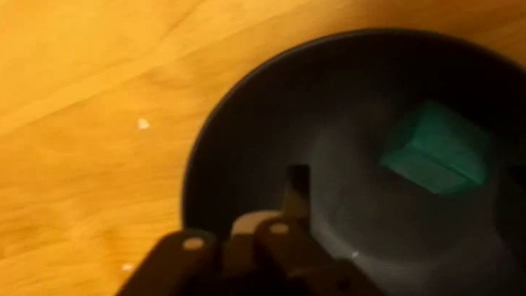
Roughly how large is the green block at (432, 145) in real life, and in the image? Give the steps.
Real size ≈ 4.2 cm
Edge pixels: (397, 126), (486, 176)
Size in pixels = sqrt((486 - 397)^2 + (176 - 126)^2) = 102 px
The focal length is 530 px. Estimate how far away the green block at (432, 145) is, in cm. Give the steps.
Depth = focal length * real size / size in pixels = 530 * 4.2 / 102 = 21.8 cm
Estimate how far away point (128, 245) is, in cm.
33.0
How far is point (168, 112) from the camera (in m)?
0.289
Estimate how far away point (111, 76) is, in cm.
29.1
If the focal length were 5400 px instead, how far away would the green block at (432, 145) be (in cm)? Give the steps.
Depth = focal length * real size / size in pixels = 5400 * 4.2 / 102 = 222.4 cm
